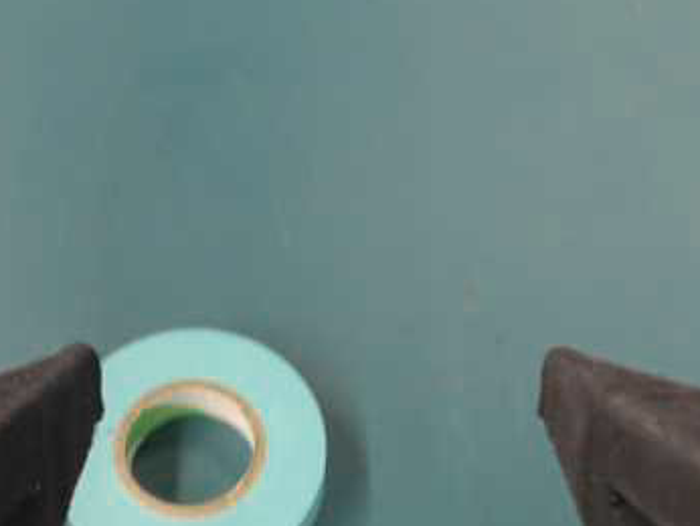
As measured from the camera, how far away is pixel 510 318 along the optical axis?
0.285 m

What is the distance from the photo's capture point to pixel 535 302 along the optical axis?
0.287m

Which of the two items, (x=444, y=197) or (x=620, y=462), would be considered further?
(x=444, y=197)

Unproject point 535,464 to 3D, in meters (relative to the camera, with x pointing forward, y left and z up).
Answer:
(0.266, -0.037, -0.041)

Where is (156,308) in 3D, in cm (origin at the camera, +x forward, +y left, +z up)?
(28.3, 4.2, -1.0)

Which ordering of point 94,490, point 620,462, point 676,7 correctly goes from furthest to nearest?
point 676,7 > point 94,490 > point 620,462

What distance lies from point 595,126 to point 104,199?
11.6 centimetres

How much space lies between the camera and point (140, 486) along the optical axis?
26.1 centimetres

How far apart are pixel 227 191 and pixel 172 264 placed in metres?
0.023

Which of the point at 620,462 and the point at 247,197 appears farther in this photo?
the point at 247,197

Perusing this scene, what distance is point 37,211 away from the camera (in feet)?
0.970

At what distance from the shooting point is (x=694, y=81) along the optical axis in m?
0.323

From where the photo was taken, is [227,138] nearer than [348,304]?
No

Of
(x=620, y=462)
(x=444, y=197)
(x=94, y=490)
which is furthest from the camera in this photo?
(x=444, y=197)

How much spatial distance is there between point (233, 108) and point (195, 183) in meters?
0.024

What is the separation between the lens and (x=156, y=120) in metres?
0.311

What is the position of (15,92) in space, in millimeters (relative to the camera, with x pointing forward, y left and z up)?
(314, 80, 41)

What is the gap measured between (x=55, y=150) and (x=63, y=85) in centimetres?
1.9

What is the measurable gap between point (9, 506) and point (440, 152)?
20.3cm

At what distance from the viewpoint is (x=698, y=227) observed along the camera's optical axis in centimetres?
30.0

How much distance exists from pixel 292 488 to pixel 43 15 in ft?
0.482

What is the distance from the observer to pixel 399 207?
0.300 metres

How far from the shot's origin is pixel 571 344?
0.925 ft
